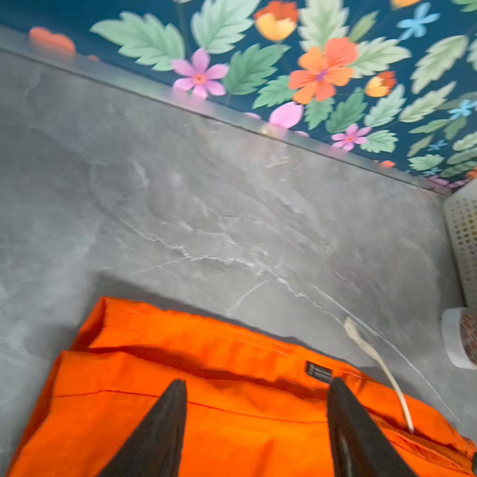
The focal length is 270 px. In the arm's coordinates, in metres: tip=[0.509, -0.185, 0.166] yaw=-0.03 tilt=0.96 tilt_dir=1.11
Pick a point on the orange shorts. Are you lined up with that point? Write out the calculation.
Orange shorts: pixel (257, 404)
Spot straight below the gripper: (162, 374)
Error right in the picture ≈ 0.082 m
Error up in the picture ≈ -0.026 m
Picture right, in the arm's axes = (cos(yaw), sin(yaw)) = (cos(-0.03), sin(-0.03)) = (1.000, -0.030)
Picture up, in the arm's axes = (-sin(yaw), cos(yaw)) = (0.030, 1.000)
Move = error right × picture right + error up × picture up = 0.082 × (1.000, -0.030) + (-0.026) × (0.030, 1.000) = (0.081, -0.028) m
Target = tip + move = (0.509, -0.185) + (0.081, -0.028) = (0.590, -0.213) m
Length of the move = √(0.081² + (-0.028)²) = 0.086 m
Lined up (within 0.02 m)? 0.086 ≥ 0.02, so no
